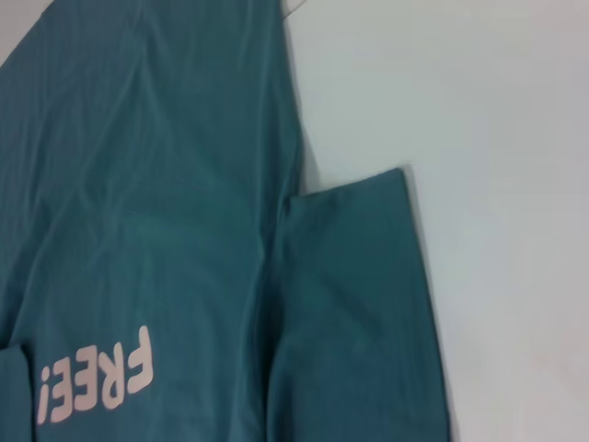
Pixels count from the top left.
Give me the direct distance from the surface at (496, 262) to the surface at (167, 99). 12.9 inches
Give me the direct distance from the surface at (543, 14) to the surface at (558, 317). 6.0 inches
Give me the direct distance from the surface at (456, 288) to the surface at (257, 411). 5.4 inches
